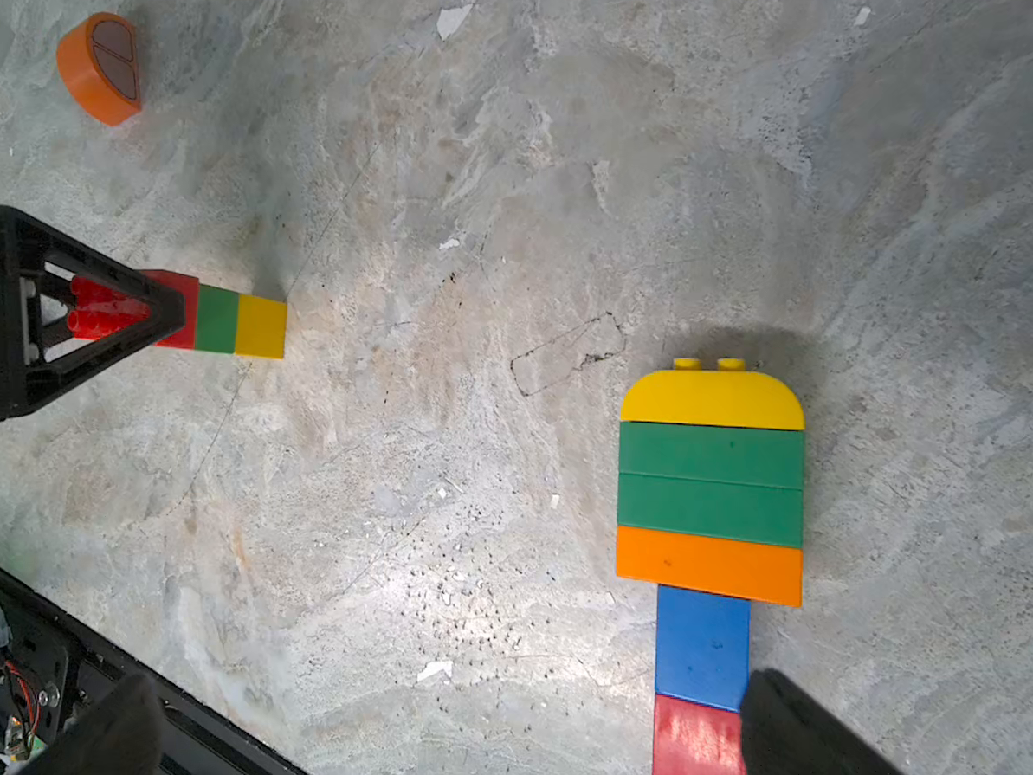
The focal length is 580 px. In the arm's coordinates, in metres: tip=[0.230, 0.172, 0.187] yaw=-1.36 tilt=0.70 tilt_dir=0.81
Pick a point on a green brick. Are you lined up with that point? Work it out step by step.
Green brick: at (681, 452)
Where the gripper would land if lowered vertically: (620, 536)
Offset right in the image ≈ 0.028 m
Offset up in the image ≈ 0.036 m
Image right, in the arm's axes = (cos(yaw), sin(yaw)) = (cos(-1.36), sin(-1.36)) = (0.209, -0.978)
Image up, in the arm's axes = (-sin(yaw), cos(yaw)) = (0.978, 0.209)
Move = offset right × image right + offset up × image up = 0.028 × (0.209, -0.978) + 0.036 × (0.978, 0.209) = (0.041, -0.020) m
New position = tip + move = (0.230, 0.172) + (0.041, -0.020) = (0.271, 0.152) m
Distance to move = √(0.041² + (-0.020)²) = 0.046 m
Lined up (within 0.02 m)? 0.046 ≥ 0.02, so no
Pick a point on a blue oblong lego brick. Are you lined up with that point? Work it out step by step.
Blue oblong lego brick: at (699, 622)
Where the gripper would land if lowered vertically: (620, 536)
Offset right in the image ≈ 0.033 m
Offset up in the image ≈ -0.022 m
Image right, in the arm's axes = (cos(yaw), sin(yaw)) = (cos(-1.36), sin(-1.36)) = (0.209, -0.978)
Image up, in the arm's axes = (-sin(yaw), cos(yaw)) = (0.978, 0.209)
Move = offset right × image right + offset up × image up = 0.033 × (0.209, -0.978) + (-0.022) × (0.978, 0.209) = (-0.015, -0.037) m
New position = tip + move = (0.230, 0.172) + (-0.015, -0.037) = (0.215, 0.135) m
Distance to move = √((-0.015)² + (-0.037)²) = 0.040 m
Lined up (within 0.02 m)? 0.040 ≥ 0.02, so no
